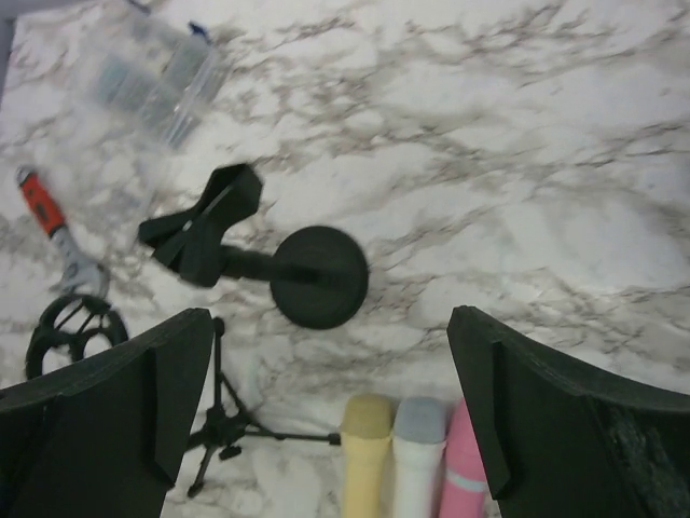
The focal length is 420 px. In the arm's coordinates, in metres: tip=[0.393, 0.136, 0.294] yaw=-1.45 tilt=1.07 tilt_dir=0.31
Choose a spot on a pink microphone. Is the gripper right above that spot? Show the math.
Pink microphone: at (466, 477)
Spot straight below the gripper: (435, 325)
Gap right in the image: about 0.025 m
Gap up in the image: about -0.126 m
Image right, in the arm's axes = (cos(yaw), sin(yaw)) = (cos(-1.45), sin(-1.45)) = (0.121, -0.993)
Image up, in the arm's axes = (-sin(yaw), cos(yaw)) = (0.993, 0.121)
Move = gap right * image right + gap up * image up = 0.025 * (0.121, -0.993) + (-0.126) * (0.993, 0.121) = (-0.122, -0.040) m
Target = tip + move = (0.393, 0.136) + (-0.122, -0.040) = (0.271, 0.096) m
Distance to move = sqrt((-0.122)^2 + (-0.040)^2) = 0.128 m
Lined up (within 0.02 m)? 0.128 >= 0.02, so no
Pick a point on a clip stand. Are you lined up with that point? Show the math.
Clip stand: at (221, 431)
Spot straight below the gripper: (435, 325)
Gap right in the image: about -0.197 m
Gap up in the image: about -0.098 m
Image right, in the arm's axes = (cos(yaw), sin(yaw)) = (cos(-1.45), sin(-1.45)) = (0.121, -0.993)
Image up, in the arm's axes = (-sin(yaw), cos(yaw)) = (0.993, 0.121)
Move = gap right * image right + gap up * image up = -0.197 * (0.121, -0.993) + (-0.098) * (0.993, 0.121) = (-0.121, 0.184) m
Target = tip + move = (0.393, 0.136) + (-0.121, 0.184) = (0.272, 0.320) m
Distance to move = sqrt((-0.121)^2 + 0.184^2) = 0.220 m
Lined up (within 0.02 m)? 0.220 >= 0.02, so no
